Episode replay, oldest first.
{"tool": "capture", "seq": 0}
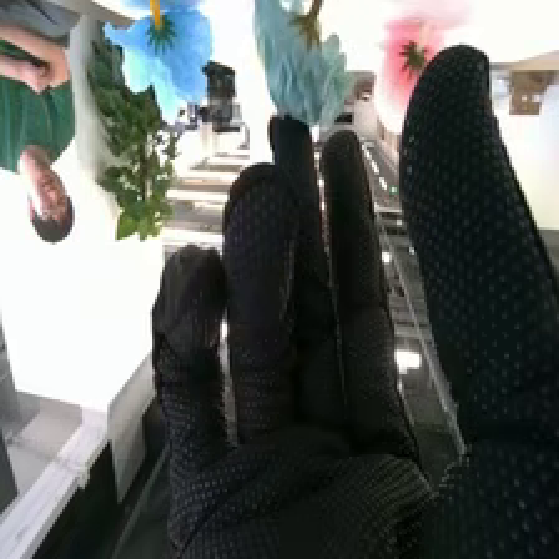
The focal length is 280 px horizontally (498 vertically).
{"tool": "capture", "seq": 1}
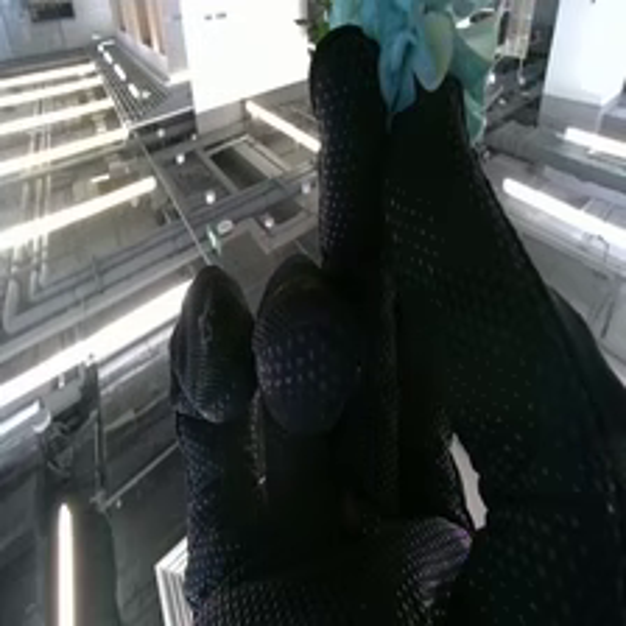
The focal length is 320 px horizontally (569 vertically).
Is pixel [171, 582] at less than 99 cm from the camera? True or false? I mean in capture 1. False
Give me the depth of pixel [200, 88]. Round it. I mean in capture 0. Around 14 cm
